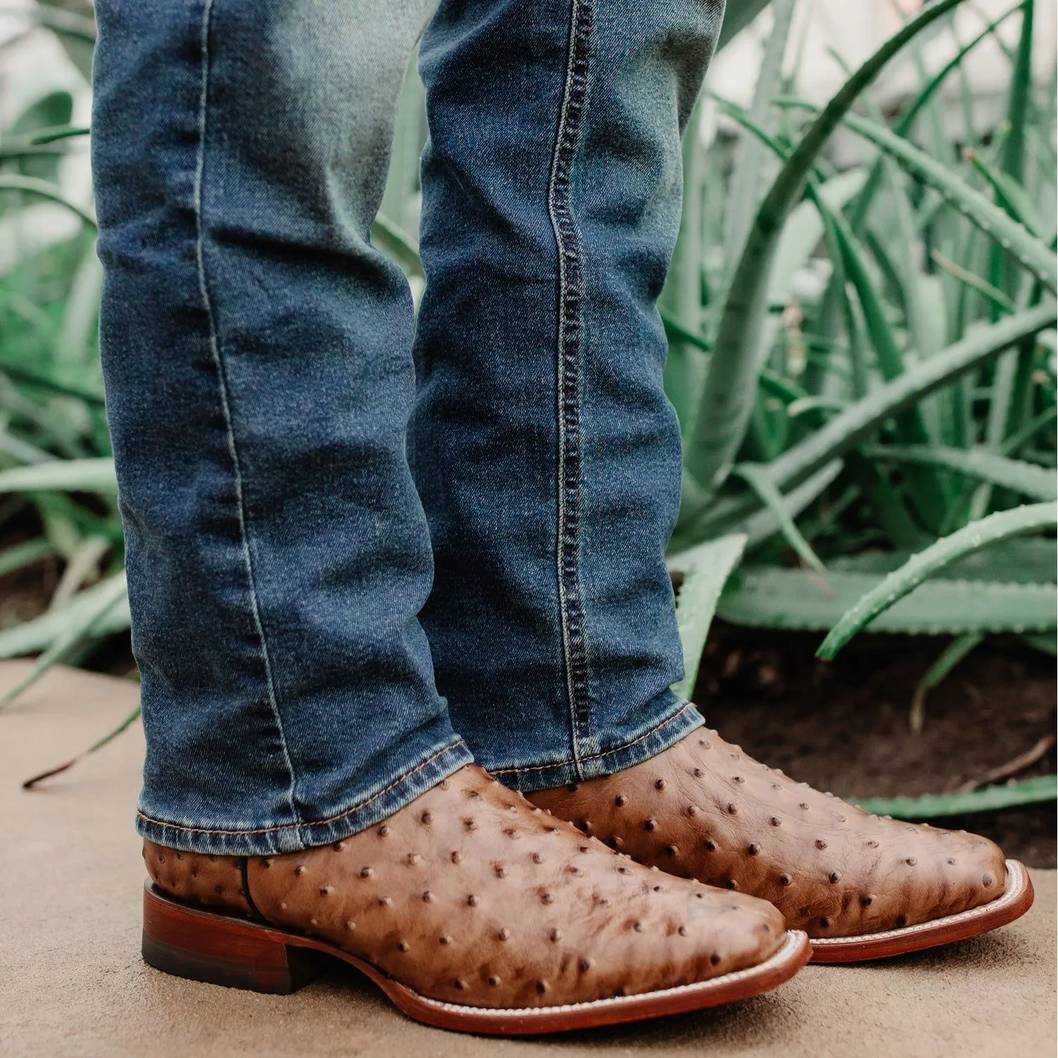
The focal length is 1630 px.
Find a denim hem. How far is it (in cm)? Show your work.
Pixel: (314, 829)
Edges: (139, 835), (473, 758)
Span in pixels = √((473 − 139)² + (835 − 758)²) = 343 px
Actual span ≈ 15.2 cm
Depth = focal length × actual span ÷ span in pixels = 1630 × 15.2 ÷ 343 = 72.2 cm
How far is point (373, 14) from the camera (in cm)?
68.2
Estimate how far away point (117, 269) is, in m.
0.682
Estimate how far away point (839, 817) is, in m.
0.792
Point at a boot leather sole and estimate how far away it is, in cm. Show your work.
Pixel: (307, 960)
Edges: (143, 944), (783, 981)
Span in pixels = √((783 − 143)² + (981 − 944)²) = 641 px
Actual span ≈ 29.0 cm
Depth = focal length × actual span ÷ span in pixels = 1630 × 29.0 ÷ 641 = 73.7 cm
